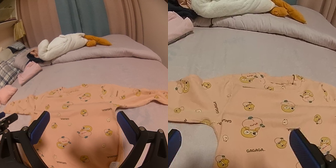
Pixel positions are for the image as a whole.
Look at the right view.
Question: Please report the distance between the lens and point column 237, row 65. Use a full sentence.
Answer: Point column 237, row 65 sits 0.396 m from the camera.

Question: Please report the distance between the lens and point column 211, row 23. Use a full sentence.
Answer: Point column 211, row 23 sits 0.595 m from the camera.

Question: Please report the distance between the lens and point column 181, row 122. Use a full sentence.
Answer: Point column 181, row 122 sits 0.228 m from the camera.

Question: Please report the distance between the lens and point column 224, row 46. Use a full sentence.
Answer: Point column 224, row 46 sits 0.470 m from the camera.

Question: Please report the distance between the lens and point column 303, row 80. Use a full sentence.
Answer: Point column 303, row 80 sits 0.379 m from the camera.

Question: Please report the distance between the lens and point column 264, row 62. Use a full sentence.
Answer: Point column 264, row 62 sits 0.430 m from the camera.

